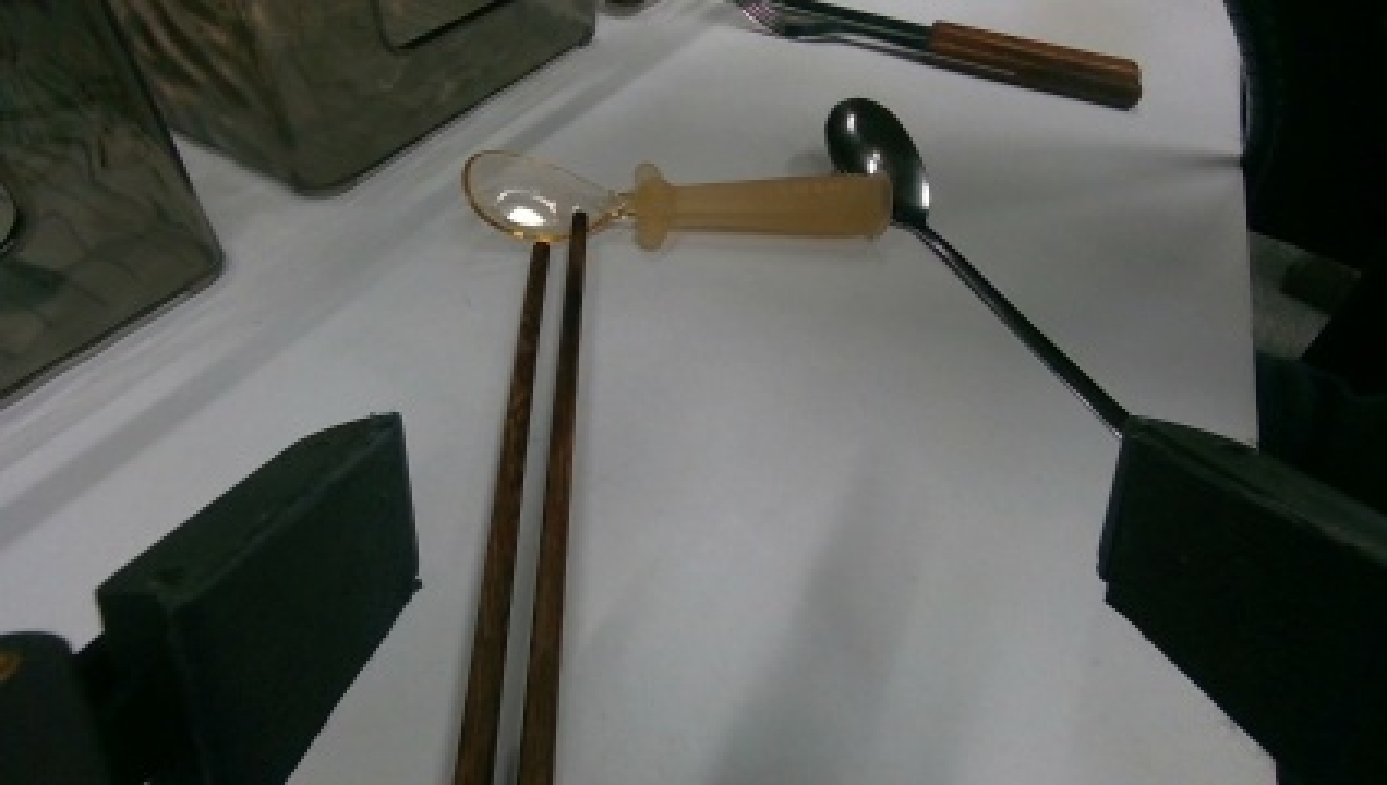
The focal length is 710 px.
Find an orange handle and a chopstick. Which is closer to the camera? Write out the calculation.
Orange handle: pixel (1094, 76), depth ≈ 31.4 cm
Chopstick: pixel (502, 547), depth ≈ 14.7 cm
Comparison: 14.7 < 31.4
Closer to the camera: chopstick
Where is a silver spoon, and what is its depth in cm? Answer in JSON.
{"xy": [865, 132], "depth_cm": 23.9}
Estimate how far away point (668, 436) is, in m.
0.173
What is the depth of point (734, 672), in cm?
13.9
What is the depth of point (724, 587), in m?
0.150
